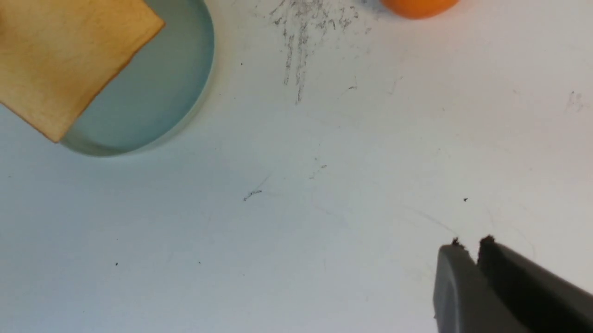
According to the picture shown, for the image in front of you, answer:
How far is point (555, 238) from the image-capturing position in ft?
0.940

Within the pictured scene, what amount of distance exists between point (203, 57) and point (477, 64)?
0.792ft

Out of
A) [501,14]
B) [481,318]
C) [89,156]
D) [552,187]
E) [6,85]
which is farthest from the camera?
[89,156]

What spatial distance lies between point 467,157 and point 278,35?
0.655ft

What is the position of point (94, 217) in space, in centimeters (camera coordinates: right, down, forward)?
(-19.2, 3.9, 38.5)

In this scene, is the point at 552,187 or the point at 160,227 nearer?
the point at 552,187

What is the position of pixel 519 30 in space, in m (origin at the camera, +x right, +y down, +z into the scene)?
(0.168, -0.113, 0.331)

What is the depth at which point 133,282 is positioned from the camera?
35.7 centimetres

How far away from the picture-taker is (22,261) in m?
0.392

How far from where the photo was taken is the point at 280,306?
320 mm

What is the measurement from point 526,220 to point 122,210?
32.9 centimetres

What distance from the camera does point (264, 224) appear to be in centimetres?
34.1

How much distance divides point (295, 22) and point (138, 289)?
27.2cm

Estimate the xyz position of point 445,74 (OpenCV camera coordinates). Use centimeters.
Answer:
(11.2, -8.0, 33.6)

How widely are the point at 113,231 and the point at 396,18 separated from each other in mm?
309

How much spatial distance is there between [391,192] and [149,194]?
0.695 ft

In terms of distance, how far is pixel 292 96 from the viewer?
36.6 centimetres

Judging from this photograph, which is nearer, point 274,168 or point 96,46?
point 96,46

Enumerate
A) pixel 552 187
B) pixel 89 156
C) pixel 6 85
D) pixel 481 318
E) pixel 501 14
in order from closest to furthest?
pixel 481 318 < pixel 6 85 < pixel 552 187 < pixel 501 14 < pixel 89 156

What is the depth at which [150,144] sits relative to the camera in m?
0.373

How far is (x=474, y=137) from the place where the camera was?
31.8 cm

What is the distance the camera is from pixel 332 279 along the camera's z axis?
12.45 inches

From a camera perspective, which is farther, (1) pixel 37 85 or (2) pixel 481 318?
(1) pixel 37 85
